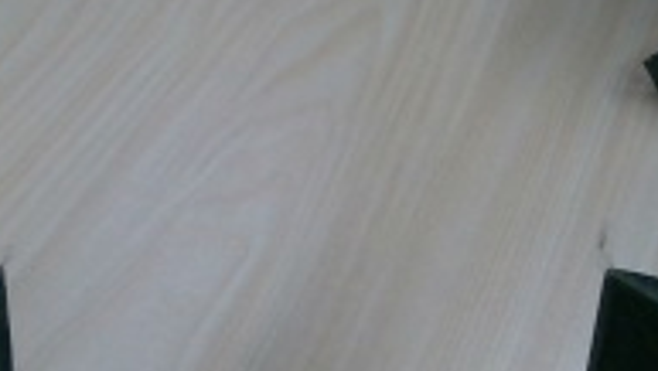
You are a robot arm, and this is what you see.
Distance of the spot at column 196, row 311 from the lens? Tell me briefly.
About 9.0 inches from the camera.

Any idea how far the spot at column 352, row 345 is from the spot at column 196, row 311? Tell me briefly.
2.0 inches or so.

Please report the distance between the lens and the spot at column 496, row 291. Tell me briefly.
Estimated at 9.9 inches.

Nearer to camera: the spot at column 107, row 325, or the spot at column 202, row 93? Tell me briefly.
The spot at column 107, row 325 is closer.

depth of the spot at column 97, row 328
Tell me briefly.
8.7 inches or so.

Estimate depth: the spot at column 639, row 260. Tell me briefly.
About 10.5 inches from the camera.

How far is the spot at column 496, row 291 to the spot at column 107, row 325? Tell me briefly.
Around 5.0 inches.

